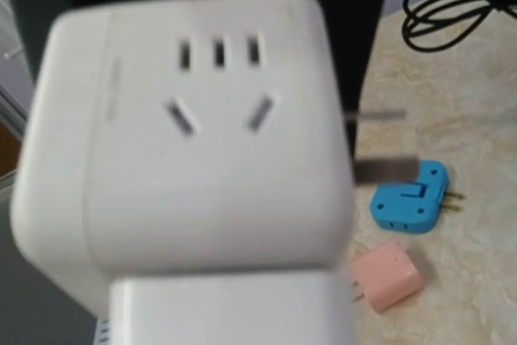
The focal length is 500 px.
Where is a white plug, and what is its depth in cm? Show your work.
Location: (231, 341)
Edge pixels: (111, 335), (353, 335)
Size in the image = 353 - 111 = 242 px
Real size ≈ 3.7 cm
Distance = focal length · real size / size in the image = 500 · 3.7 / 242 = 7.6 cm
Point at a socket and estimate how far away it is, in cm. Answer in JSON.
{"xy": [191, 143], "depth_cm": 8.2}
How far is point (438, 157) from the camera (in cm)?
43.2
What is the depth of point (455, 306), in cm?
33.4
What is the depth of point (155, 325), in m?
0.07
